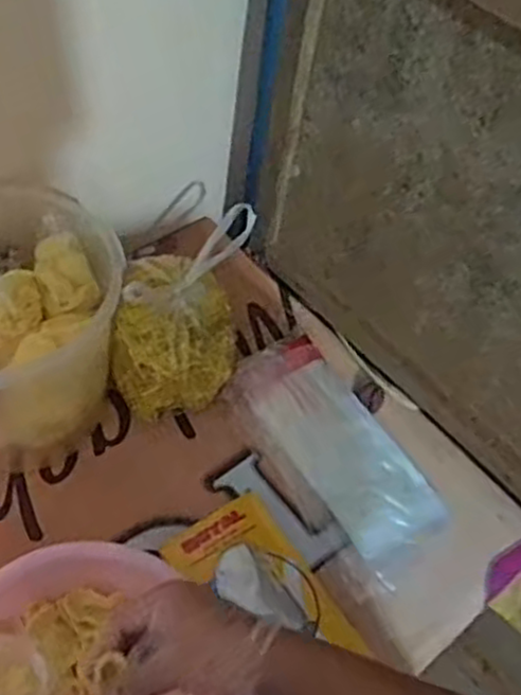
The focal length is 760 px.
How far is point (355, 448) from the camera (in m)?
0.863
